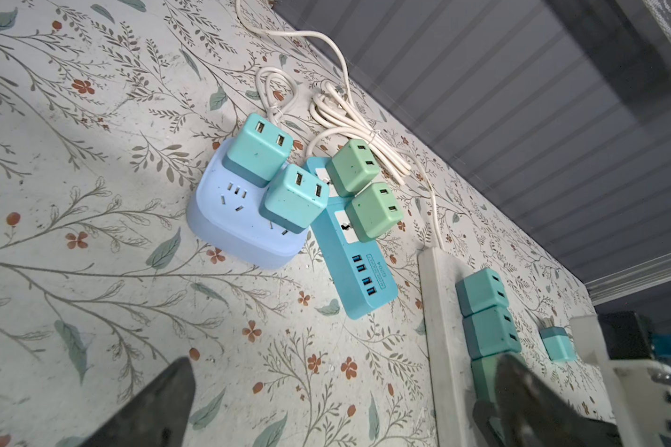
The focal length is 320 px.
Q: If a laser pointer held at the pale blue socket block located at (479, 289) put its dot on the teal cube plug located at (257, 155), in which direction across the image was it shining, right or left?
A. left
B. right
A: A
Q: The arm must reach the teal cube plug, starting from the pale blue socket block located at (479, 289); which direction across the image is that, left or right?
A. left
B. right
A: A
